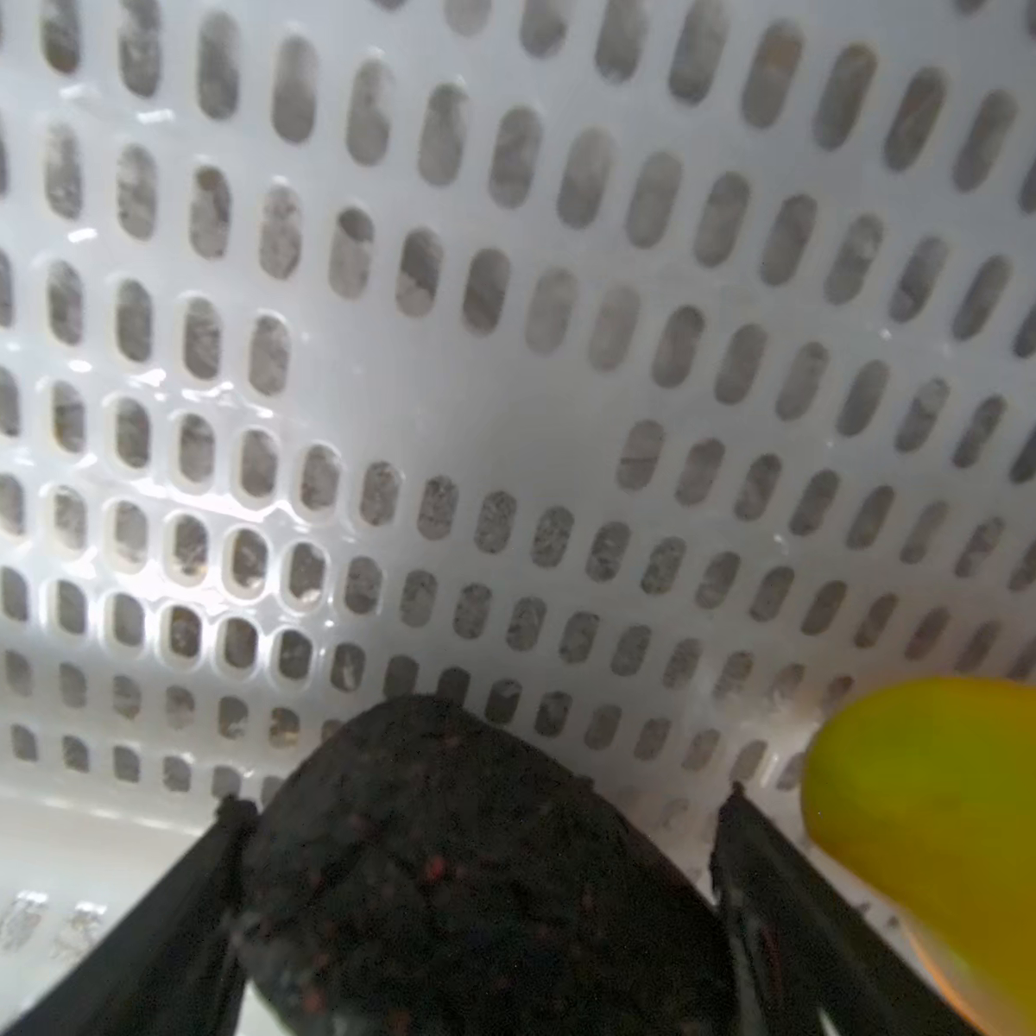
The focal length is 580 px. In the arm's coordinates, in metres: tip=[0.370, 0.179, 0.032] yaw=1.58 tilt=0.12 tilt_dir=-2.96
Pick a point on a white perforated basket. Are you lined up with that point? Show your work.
White perforated basket: pixel (636, 372)
Spot straight below the gripper: (484, 759)
Gap right in the picture ≈ 0.022 m
Gap up in the picture ≈ 0.068 m
Picture right, in the arm's axes = (cos(yaw), sin(yaw)) = (cos(1.58), sin(1.58)) = (-0.009, 1.000)
Picture up, in the arm's axes = (-sin(yaw), cos(yaw)) = (-1.000, -0.009)
Move = gap right × picture right + gap up × picture up = 0.022 × (-0.009, 1.000) + 0.068 × (-1.000, -0.009) = (-0.068, 0.021) m
Goal = tip + move = (0.370, 0.179) + (-0.068, 0.021) = (0.302, 0.200) m
Length of the move = √((-0.068)² + 0.021²) = 0.071 m
Lined up (within 0.02 m)? 0.071 ≥ 0.02, so no
